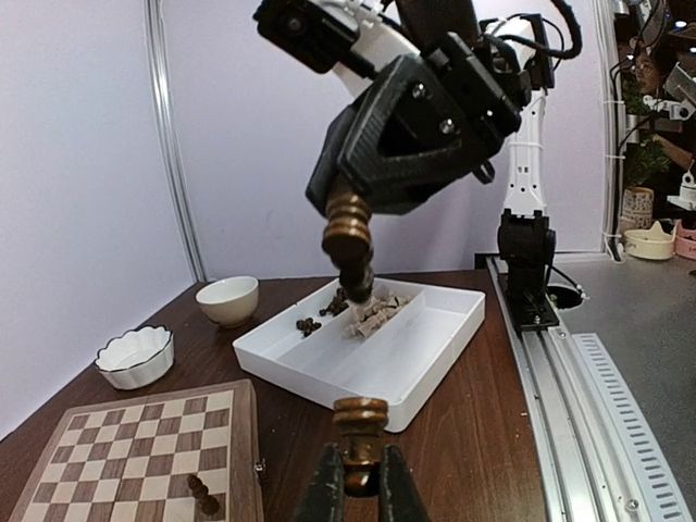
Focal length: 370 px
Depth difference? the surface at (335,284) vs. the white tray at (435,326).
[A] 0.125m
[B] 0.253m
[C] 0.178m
A
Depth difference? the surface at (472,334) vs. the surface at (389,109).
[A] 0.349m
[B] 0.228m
A
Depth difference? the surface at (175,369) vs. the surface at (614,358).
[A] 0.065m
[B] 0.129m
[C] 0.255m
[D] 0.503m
B
